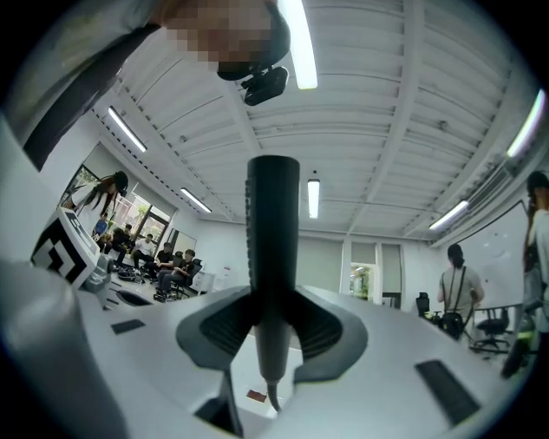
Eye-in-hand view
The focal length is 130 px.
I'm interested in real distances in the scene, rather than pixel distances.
The estimated distance from the spot at pixel (332, 209) to the spot at pixel (303, 206) is 0.71 metres.
The depth of the spot at pixel (238, 173) is 2.59 metres.
From where the picture was taken, the spot at pixel (303, 246) is about 3.85 metres away.
